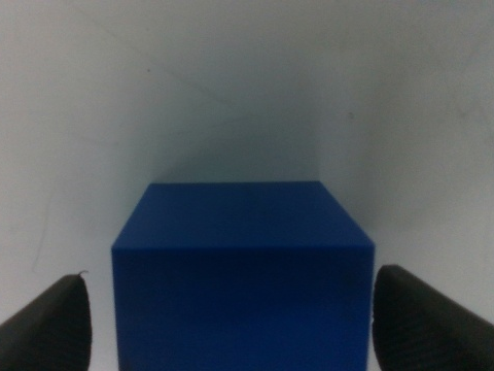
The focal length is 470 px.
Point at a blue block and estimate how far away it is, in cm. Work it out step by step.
Location: (244, 256)
Endpoints: (113, 276), (372, 276)
Span in pixels = 372 - 113 = 259 px
Real span ~ 5.5 cm
Distance = focal length * real span / span in pixels = 470 * 5.5 / 259 = 10.0 cm
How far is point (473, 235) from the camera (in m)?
0.15
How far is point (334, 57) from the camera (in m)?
0.14
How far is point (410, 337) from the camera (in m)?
0.10
